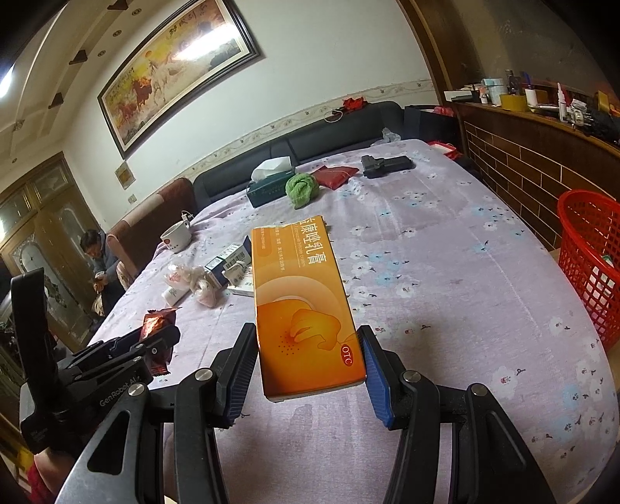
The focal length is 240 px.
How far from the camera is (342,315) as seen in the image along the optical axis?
0.359ft

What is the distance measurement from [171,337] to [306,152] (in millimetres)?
1559

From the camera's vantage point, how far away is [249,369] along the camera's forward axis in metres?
0.09

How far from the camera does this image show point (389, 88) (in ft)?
4.19

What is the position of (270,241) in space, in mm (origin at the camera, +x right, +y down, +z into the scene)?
(-21, -16, 138)

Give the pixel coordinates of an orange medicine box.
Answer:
[302,306]

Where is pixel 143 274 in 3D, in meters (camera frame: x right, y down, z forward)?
(-0.489, 0.019, 0.595)

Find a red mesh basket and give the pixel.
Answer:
[589, 263]

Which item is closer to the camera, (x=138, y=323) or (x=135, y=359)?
(x=135, y=359)

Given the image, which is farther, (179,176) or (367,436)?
(179,176)

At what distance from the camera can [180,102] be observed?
1.51 metres

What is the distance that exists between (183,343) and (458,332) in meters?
0.32

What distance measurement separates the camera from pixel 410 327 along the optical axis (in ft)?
0.61

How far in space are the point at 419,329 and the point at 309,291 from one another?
12.1 cm

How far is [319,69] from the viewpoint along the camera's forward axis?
1.29 metres

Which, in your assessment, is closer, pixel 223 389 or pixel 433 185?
pixel 223 389

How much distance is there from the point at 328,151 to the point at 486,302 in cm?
151.5

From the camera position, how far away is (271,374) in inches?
3.79

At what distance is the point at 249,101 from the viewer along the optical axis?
150.9 cm
